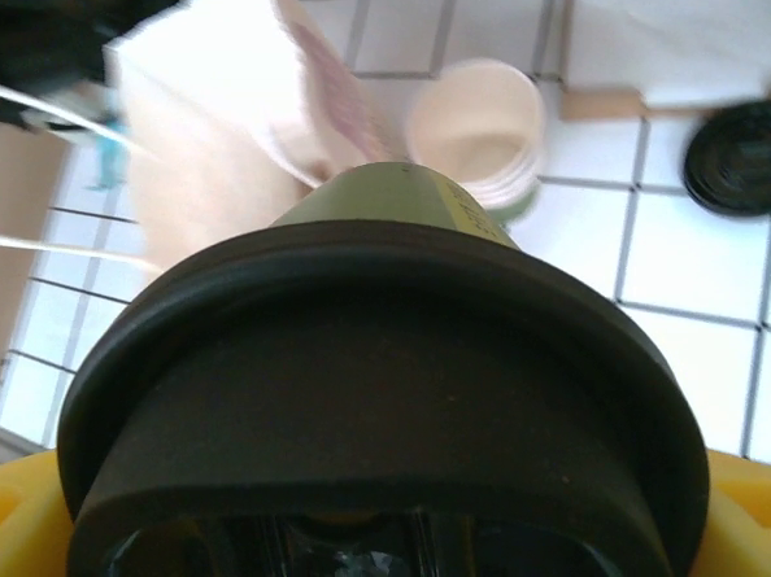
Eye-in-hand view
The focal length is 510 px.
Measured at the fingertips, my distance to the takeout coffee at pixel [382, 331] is 0.048 m.
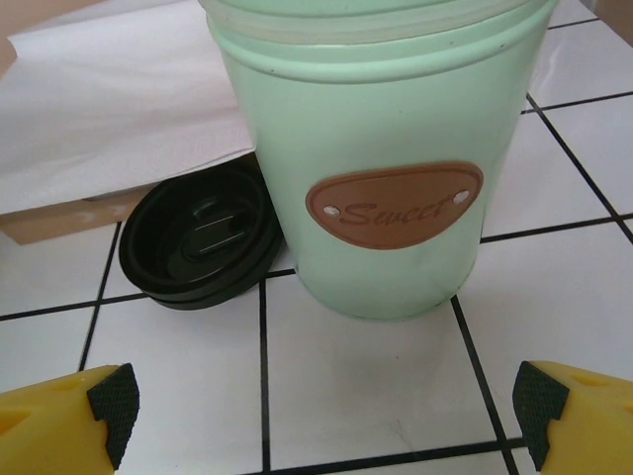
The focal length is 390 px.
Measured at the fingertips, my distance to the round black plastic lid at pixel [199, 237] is 0.154 m.
